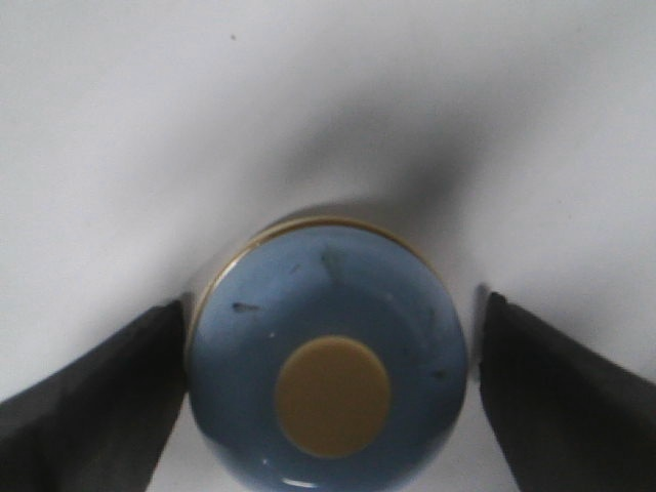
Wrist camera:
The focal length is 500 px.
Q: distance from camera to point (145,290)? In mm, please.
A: Estimated at 126 millimeters.
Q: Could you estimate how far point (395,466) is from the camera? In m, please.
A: Looks like 0.09 meters.
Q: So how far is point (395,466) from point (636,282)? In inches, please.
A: ~3 inches
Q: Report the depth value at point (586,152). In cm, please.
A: Estimated at 13 centimeters.
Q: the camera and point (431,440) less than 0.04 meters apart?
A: Nope
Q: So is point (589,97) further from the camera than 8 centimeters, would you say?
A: Yep
